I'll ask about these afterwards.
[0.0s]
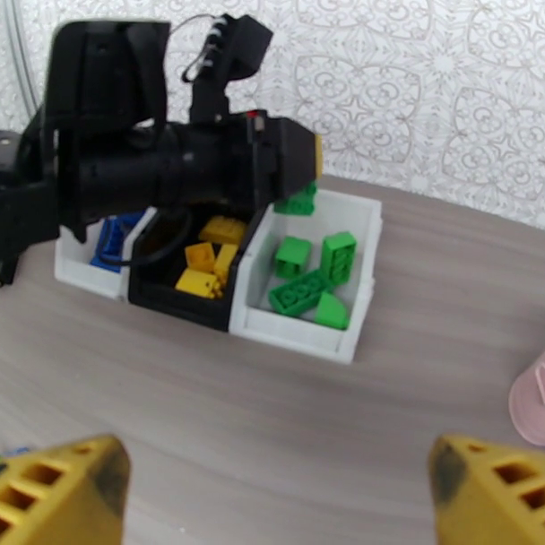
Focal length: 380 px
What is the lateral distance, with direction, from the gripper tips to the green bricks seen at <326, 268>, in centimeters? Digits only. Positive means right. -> 4.4
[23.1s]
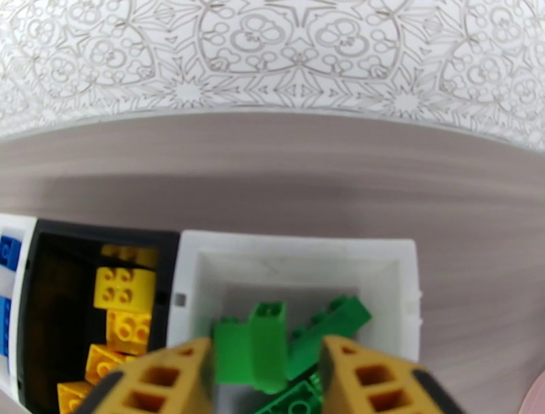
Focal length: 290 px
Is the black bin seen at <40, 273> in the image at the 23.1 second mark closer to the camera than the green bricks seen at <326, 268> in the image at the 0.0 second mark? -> Yes
